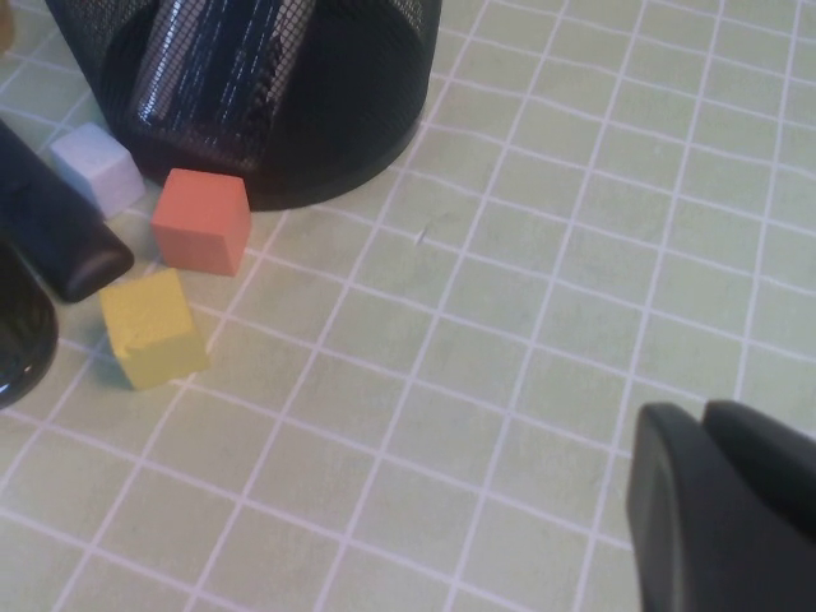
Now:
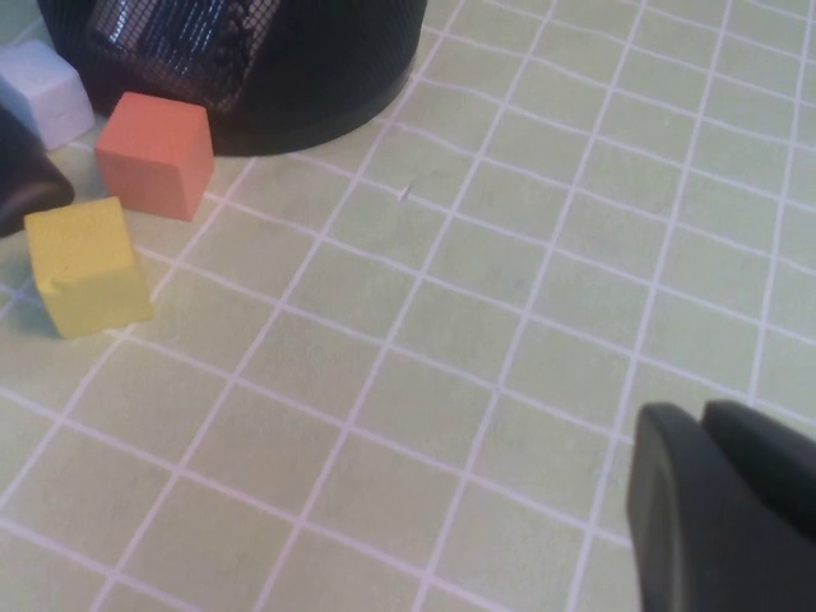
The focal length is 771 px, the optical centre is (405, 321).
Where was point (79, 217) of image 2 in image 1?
[144, 290]
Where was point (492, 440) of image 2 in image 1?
[506, 460]
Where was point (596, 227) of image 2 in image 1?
[593, 258]
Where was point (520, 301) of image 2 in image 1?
[526, 332]
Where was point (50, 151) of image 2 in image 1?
[109, 219]
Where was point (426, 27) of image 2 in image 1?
[434, 74]
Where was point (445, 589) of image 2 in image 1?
[470, 592]
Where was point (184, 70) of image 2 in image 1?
[219, 141]
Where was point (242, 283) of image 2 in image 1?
[283, 330]
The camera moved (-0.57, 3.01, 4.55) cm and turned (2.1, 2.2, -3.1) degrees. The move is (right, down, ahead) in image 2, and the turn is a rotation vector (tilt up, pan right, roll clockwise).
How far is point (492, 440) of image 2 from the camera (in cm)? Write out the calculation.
Same point in image 1: (506, 460)
Lens distortion: small
Without the rotation = (506, 460) rotated by (-2.1, -2.2, 3.1) degrees = (468, 493)
Shift in y = 493 - 440 = 53 px
Pixels from centre = 493 - 321 = 172 px
Depth = (focal length * move down - pixels from centre * move ahead) / shift = (771 * 3.01 - 172 * 4.55) / 53 = (2320.71 - 782.6) / 53 = 1538.11 / 53 = 29.0 cm
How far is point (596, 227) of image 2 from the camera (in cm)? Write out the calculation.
Same point in image 1: (593, 258)
Lens distortion: small
Without the rotation = (593, 258) rotated by (-2.1, -2.2, 3.1) degrees = (564, 296)
Shift in y = 296 - 227 = 69 px
Pixels from centre = 296 - 321 = -25 px
Depth = (focal length * move down - pixels from centre * move ahead) / shift = (771 * 3.01 - (-25) * 4.55) / 69 = (2320.71 - (-113.75)) / 69 = 2434.46 / 69 = 35.3 cm
